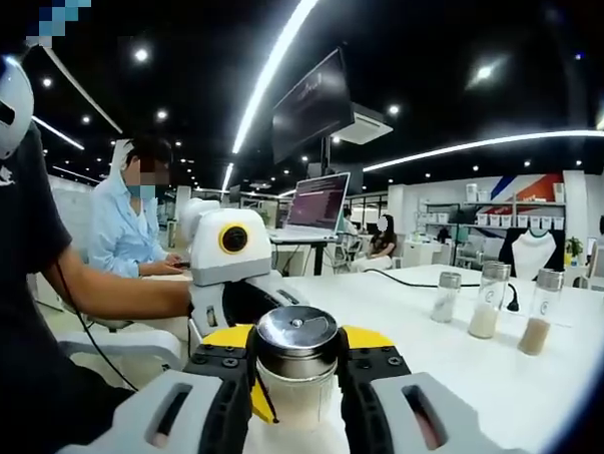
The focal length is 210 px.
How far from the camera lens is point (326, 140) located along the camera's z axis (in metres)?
0.875

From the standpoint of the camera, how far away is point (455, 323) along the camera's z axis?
283mm

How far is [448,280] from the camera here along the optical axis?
29.9 centimetres

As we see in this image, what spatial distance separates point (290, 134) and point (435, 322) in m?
0.907

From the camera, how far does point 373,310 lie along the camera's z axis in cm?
37.8

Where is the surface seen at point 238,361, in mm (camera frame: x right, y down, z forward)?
(-25, 53, 69)

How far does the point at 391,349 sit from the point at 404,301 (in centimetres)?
42.4

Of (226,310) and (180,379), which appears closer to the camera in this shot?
(180,379)

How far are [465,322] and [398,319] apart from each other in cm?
14.2

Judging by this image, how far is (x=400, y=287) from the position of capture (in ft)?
1.805

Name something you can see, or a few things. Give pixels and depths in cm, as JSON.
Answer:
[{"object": "upright seasoning bottle", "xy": [295, 368], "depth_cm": 8.3}]

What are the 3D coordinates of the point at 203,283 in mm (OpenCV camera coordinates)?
(-82, 46, 159)

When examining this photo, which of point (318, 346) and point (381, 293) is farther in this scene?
point (381, 293)

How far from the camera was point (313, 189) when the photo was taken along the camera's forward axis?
90.3cm

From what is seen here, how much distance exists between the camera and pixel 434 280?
0.631m

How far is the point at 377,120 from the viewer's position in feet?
8.499

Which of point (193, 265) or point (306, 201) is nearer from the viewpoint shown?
point (193, 265)

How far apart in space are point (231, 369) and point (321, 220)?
2.450ft
